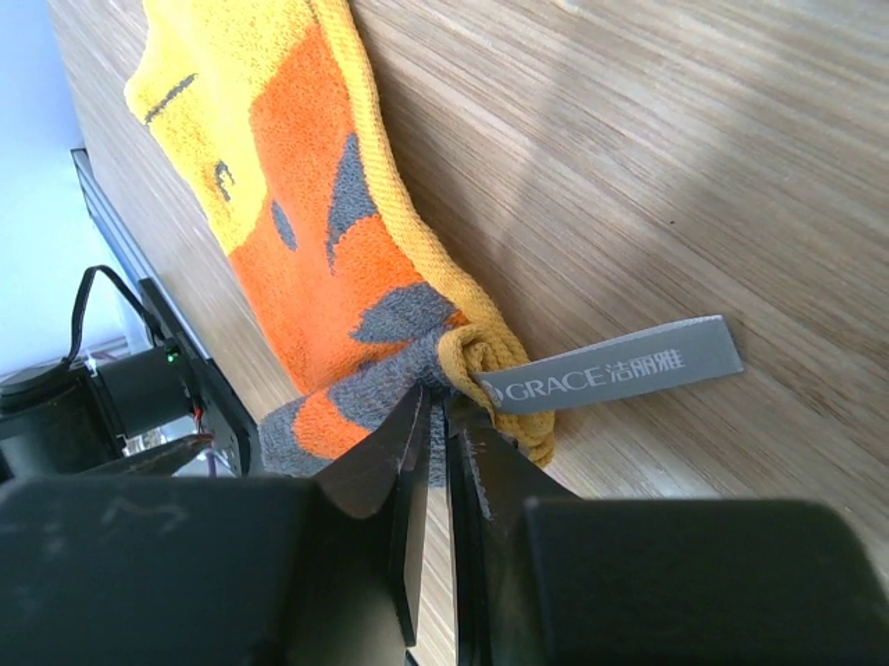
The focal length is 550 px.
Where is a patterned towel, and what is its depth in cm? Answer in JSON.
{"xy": [254, 93], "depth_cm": 17.4}
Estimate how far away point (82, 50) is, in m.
0.396
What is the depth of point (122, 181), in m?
0.444
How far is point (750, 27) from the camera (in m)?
0.078
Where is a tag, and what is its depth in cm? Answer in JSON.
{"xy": [661, 357], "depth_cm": 10.4}
